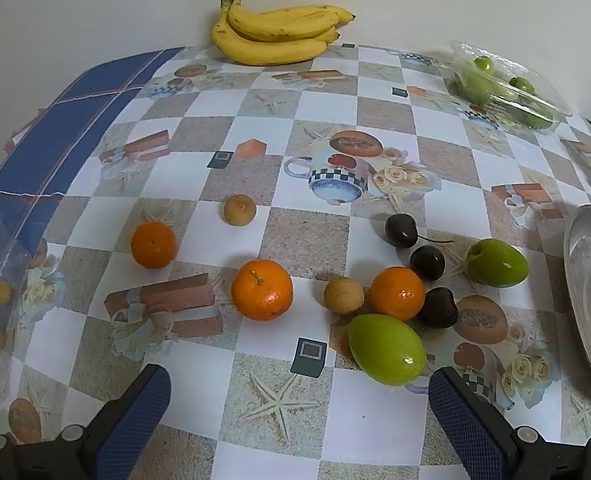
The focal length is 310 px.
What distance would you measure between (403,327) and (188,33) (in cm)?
59.8

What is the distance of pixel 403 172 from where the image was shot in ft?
0.921

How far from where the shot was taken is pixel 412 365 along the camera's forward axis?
0.161 m

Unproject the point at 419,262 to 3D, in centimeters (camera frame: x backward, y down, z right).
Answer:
(-21.4, 1.5, 9.0)

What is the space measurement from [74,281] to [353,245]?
24.8 centimetres

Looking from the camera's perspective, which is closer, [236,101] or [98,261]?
[98,261]

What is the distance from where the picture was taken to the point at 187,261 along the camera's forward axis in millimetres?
237

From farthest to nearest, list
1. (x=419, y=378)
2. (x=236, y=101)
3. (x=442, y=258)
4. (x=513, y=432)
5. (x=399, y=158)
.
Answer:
(x=236, y=101) → (x=399, y=158) → (x=442, y=258) → (x=419, y=378) → (x=513, y=432)

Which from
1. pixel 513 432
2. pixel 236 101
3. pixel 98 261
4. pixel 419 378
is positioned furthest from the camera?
pixel 236 101

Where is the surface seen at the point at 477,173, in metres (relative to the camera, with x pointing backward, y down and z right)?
(-0.284, -0.075, 0.190)

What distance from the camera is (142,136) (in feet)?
1.082

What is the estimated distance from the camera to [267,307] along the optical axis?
189mm

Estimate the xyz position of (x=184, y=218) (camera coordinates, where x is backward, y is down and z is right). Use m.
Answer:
(-0.261, -0.020, -0.096)

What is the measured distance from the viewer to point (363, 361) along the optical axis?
171 millimetres

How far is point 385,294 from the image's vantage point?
0.619ft

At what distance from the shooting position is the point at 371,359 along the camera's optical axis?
0.167 meters

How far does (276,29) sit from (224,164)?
0.801 ft

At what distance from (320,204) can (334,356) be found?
12.8 centimetres

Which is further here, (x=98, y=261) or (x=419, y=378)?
(x=98, y=261)

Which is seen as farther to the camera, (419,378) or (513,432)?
(419,378)

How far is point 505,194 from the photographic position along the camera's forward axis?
0.269 m

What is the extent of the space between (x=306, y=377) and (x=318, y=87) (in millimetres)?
335

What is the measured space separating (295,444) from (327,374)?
0.166 ft
